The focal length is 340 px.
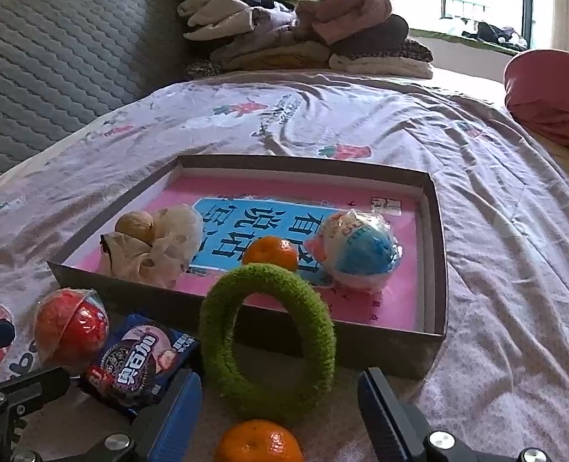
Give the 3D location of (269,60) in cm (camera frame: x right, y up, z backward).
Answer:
(-5.7, 67.9, -120.1)

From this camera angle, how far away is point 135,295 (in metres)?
0.205

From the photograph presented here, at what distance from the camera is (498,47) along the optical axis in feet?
6.635

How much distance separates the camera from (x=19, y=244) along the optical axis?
1.047ft

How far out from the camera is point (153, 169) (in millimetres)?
440

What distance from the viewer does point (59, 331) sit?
0.486 ft

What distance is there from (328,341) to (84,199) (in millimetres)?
367

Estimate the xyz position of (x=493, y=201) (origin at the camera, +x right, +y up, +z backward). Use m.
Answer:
(0.233, 0.042, -0.324)

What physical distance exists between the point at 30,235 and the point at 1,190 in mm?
283

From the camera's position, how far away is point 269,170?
38.3 centimetres

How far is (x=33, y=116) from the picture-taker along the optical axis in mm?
671

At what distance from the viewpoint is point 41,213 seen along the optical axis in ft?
1.259

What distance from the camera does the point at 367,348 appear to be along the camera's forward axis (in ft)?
0.545

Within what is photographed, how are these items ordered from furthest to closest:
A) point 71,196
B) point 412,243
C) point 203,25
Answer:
point 203,25
point 71,196
point 412,243

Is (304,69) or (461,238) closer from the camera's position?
(461,238)

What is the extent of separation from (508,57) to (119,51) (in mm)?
2737

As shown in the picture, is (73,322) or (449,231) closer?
(73,322)

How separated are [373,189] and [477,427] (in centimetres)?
26.0

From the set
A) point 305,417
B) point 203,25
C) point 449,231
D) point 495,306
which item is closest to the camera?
point 305,417

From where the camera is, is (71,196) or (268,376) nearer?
(268,376)

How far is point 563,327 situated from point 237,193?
0.334m

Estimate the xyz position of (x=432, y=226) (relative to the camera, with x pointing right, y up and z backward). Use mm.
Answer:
(123, 8, -261)

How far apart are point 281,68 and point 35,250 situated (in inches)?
44.91
